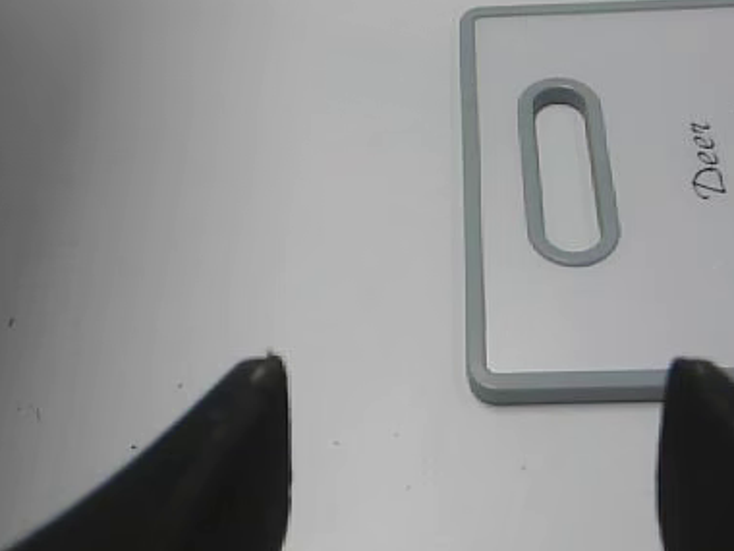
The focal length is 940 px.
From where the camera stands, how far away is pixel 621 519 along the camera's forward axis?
345 millimetres

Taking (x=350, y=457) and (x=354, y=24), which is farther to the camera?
(x=354, y=24)

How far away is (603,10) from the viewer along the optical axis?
489 millimetres

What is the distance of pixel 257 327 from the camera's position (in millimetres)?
408

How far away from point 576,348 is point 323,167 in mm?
151

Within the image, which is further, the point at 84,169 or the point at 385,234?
the point at 84,169

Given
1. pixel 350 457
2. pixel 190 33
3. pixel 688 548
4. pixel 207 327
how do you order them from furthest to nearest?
pixel 190 33 → pixel 207 327 → pixel 350 457 → pixel 688 548

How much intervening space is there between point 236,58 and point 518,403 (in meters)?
0.245

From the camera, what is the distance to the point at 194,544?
0.089 meters

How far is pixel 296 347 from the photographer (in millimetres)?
401

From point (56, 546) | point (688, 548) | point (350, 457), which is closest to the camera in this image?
point (56, 546)

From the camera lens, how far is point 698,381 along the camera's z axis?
0.107 m

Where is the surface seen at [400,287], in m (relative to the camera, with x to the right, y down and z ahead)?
(0.015, 0.005, 0.411)

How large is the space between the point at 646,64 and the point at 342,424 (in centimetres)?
23.7

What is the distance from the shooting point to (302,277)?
1.377 feet

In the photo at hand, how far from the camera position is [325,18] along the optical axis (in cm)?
51.5

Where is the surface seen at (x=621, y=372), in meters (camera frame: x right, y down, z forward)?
(0.100, 0.038, 0.373)

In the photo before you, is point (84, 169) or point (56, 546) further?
point (84, 169)

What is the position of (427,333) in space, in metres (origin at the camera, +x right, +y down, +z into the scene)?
(0.025, 0.024, 0.397)

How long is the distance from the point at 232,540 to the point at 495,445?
27.5cm

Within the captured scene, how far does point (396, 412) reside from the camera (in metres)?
0.379

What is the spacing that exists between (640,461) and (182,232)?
0.730 feet

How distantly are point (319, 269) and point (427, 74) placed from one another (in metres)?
0.128
